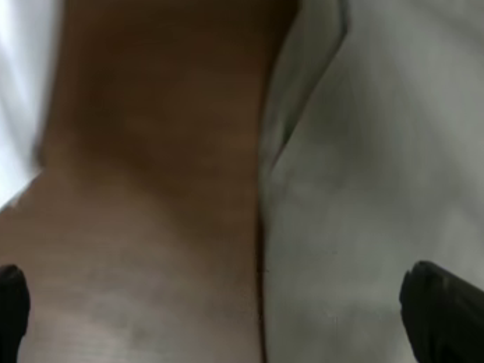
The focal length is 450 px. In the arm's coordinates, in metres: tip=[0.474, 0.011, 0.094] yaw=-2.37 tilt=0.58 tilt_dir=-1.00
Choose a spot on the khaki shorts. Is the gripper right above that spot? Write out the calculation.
Khaki shorts: at (459, 143)
Spot straight below the gripper: (183, 231)
Offset right in the image ≈ 0.129 m
Offset up in the image ≈ 0.041 m
Image right, in the arm's axes = (cos(yaw), sin(yaw)) = (cos(-2.37), sin(-2.37)) = (-0.717, -0.697)
Image up, in the arm's axes = (-sin(yaw), cos(yaw)) = (0.697, -0.717)
Move = offset right × image right + offset up × image up = 0.129 × (-0.717, -0.697) + 0.041 × (0.697, -0.717) = (-0.064, -0.119) m
Goal = tip + move = (0.474, 0.011) + (-0.064, -0.119) = (0.410, -0.108) m
Distance to move = √((-0.064)² + (-0.119)²) = 0.135 m
Lined up (within 0.02 m)? 0.135 ≥ 0.02, so no
